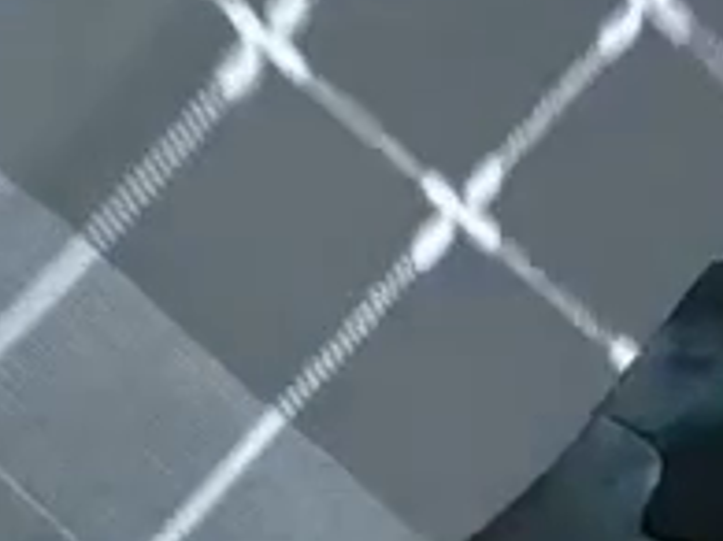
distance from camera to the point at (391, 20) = 13.8 cm
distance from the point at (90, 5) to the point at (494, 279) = 5.6 cm
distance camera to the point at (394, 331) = 14.9 cm
